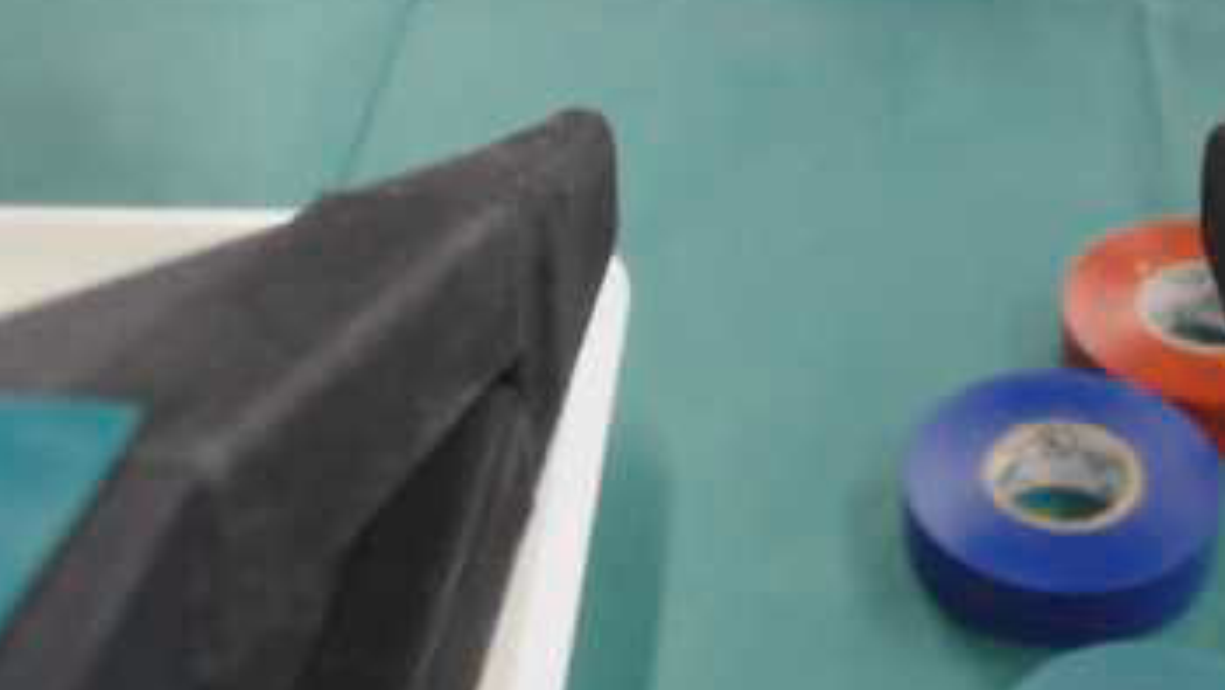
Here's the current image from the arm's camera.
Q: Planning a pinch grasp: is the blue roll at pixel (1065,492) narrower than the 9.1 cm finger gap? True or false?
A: True.
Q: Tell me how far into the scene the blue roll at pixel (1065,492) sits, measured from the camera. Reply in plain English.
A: Close to 53.3 cm.
